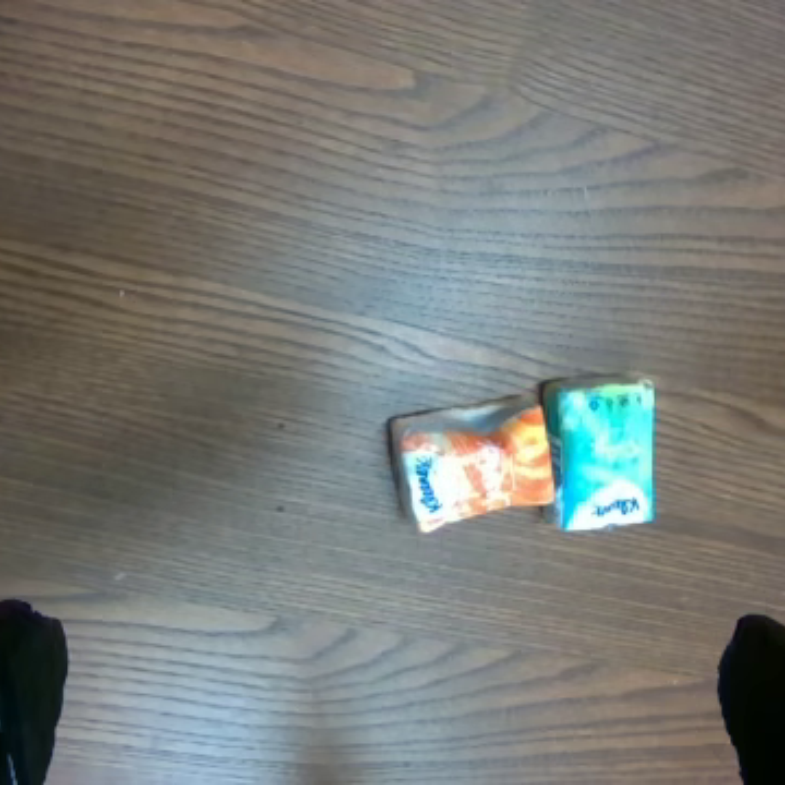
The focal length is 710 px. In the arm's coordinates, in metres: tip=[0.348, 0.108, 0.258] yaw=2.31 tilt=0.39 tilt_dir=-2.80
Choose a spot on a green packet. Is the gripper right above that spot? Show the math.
Green packet: at (596, 406)
Spot straight below the gripper: (300, 408)
Error right in the image ≈ 0.144 m
Error up in the image ≈ 0.003 m
Image right, in the arm's axes = (cos(yaw), sin(yaw)) = (cos(2.31), sin(2.31)) = (-0.674, 0.739)
Image up, in the arm's axes = (-sin(yaw), cos(yaw)) = (-0.739, -0.674)
Move = error right · image right + error up · image up = 0.144 · (-0.674, 0.739) + 0.003 · (-0.739, -0.674) = (-0.099, 0.104) m
Target = tip + move = (0.348, 0.108) + (-0.099, 0.104) = (0.249, 0.212) m
Distance to move = √((-0.099)² + 0.104²) = 0.144 m
Lined up (within 0.02 m)? 0.144 ≥ 0.02, so no
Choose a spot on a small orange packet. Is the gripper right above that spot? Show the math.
Small orange packet: at (472, 450)
Spot straight below the gripper: (300, 408)
Error right in the image ≈ 0.081 m
Error up in the image ≈ -0.017 m
Image right, in the arm's axes = (cos(yaw), sin(yaw)) = (cos(2.31), sin(2.31)) = (-0.674, 0.739)
Image up, in the arm's axes = (-sin(yaw), cos(yaw)) = (-0.739, -0.674)
Move = error right · image right + error up · image up = 0.081 · (-0.674, 0.739) + (-0.017) · (-0.739, -0.674) = (-0.042, 0.071) m
Target = tip + move = (0.348, 0.108) + (-0.042, 0.071) = (0.306, 0.179) m
Distance to move = √((-0.042)² + 0.071²) = 0.082 m
Lined up (within 0.02 m)? 0.082 ≥ 0.02, so no
